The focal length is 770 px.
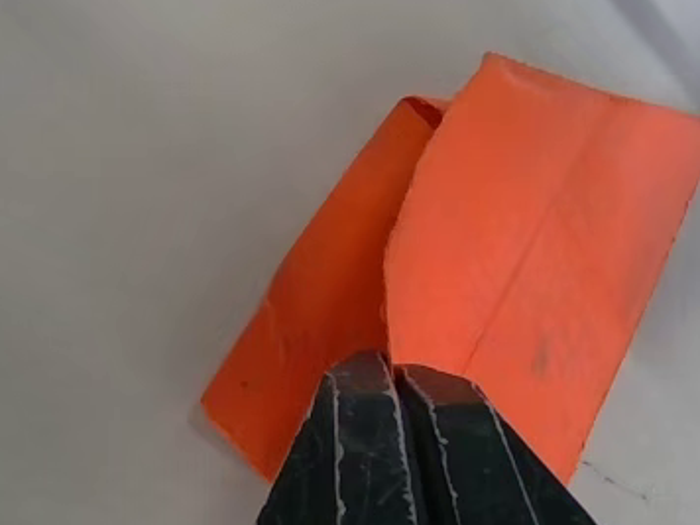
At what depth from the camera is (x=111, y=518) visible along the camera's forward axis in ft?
0.338

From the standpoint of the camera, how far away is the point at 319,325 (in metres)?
0.118

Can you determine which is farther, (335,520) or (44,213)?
(44,213)

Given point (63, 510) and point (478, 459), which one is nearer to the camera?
point (478, 459)

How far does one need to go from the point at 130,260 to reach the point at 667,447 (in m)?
0.128

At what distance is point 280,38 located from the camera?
0.137m

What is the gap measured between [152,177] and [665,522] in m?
0.133

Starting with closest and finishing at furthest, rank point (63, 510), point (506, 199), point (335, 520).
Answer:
point (335, 520)
point (63, 510)
point (506, 199)

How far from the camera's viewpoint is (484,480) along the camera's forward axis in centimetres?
6.8

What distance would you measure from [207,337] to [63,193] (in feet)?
0.097

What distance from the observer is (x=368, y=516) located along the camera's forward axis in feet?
0.209

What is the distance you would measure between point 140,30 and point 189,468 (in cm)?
6.8

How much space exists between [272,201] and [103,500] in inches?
2.13

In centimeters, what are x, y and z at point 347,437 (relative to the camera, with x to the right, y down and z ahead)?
(0.0, 1.7, 7.3)

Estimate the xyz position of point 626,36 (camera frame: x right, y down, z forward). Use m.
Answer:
(0.071, -0.058, 0.200)

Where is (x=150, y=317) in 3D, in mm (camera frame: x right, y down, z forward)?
(-29, 8, 113)

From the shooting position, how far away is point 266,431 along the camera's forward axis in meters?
0.114

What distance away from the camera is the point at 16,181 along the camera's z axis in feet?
0.350

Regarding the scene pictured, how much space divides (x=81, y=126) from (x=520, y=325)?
0.083 meters

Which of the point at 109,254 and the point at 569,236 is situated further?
the point at 569,236

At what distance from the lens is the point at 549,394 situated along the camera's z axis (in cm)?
14.5

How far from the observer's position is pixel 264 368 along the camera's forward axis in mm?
116

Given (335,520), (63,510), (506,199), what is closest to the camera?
(335,520)
